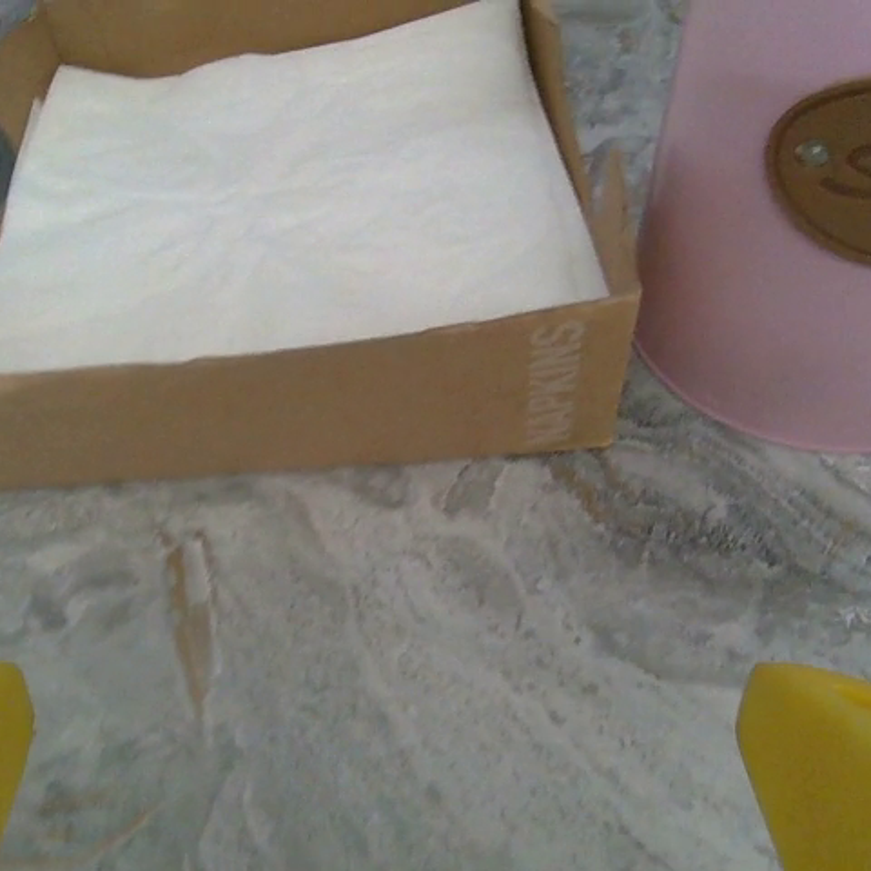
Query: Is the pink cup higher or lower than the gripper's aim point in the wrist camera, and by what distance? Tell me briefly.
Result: Move 20 millimeters up.
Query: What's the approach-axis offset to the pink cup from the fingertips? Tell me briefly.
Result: 90 millimeters forward.
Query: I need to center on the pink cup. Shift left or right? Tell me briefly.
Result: Right for the pink cup.
